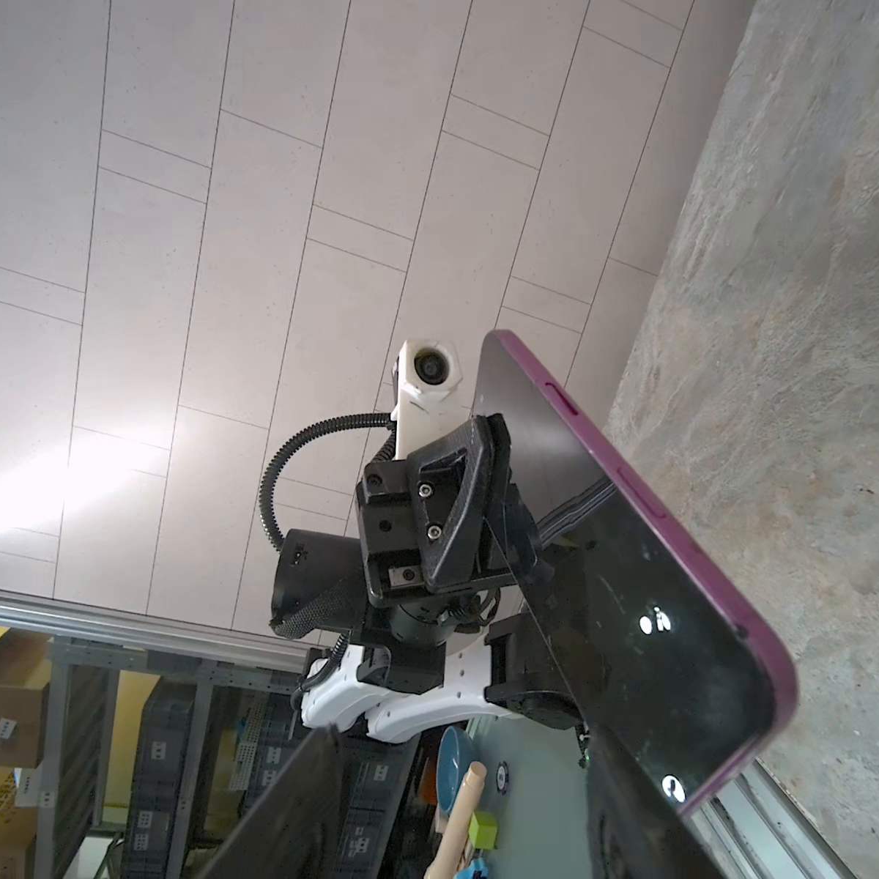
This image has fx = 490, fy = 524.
Is the gripper more to the left than the phone is? (Y/N)
Y

How far ahead, along the approach direction, is the phone from the gripper fingers?
18 mm

